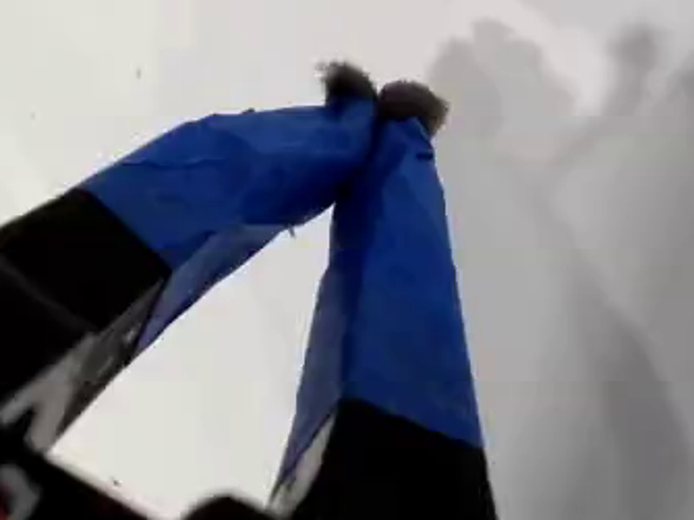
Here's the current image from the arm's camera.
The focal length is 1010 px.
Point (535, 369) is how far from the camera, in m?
0.175 metres.
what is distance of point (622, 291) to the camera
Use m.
0.162 metres.
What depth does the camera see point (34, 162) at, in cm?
25.8 centimetres.
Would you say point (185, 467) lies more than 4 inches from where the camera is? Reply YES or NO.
YES.
